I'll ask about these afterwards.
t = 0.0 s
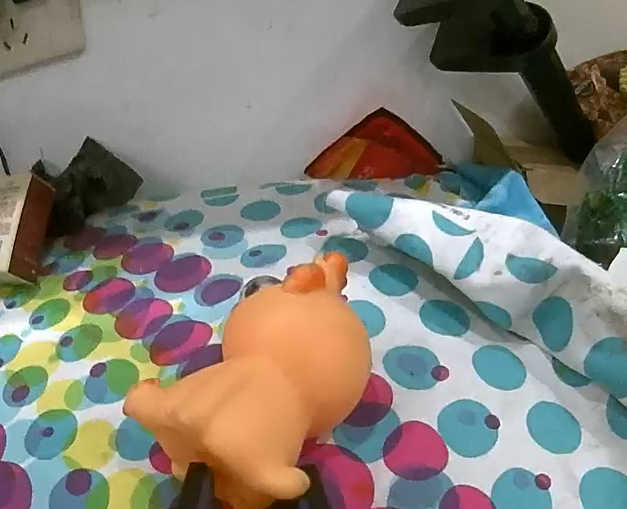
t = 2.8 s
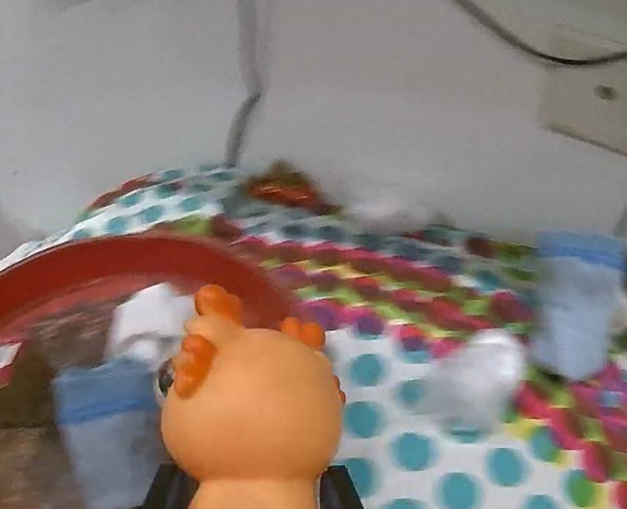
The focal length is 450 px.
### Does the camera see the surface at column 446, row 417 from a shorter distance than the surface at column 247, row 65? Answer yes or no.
Yes.

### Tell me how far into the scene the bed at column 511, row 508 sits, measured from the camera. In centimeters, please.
Around 18.6 centimeters.

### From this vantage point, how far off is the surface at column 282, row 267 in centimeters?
Around 34.8 centimeters.

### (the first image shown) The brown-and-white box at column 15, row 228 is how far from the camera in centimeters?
Around 20.5 centimeters.

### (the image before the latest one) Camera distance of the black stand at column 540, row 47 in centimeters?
Around 20.1 centimeters.

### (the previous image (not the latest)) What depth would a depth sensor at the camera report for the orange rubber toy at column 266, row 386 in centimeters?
Around 10.9 centimeters.

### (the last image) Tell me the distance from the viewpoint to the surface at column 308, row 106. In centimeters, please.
Around 39.1 centimeters.

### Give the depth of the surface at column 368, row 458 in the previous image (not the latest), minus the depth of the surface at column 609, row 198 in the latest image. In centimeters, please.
-17.5 centimeters.

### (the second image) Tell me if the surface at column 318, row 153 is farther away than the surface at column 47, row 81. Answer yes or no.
No.

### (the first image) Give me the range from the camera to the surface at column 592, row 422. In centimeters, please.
Around 14.2 centimeters.

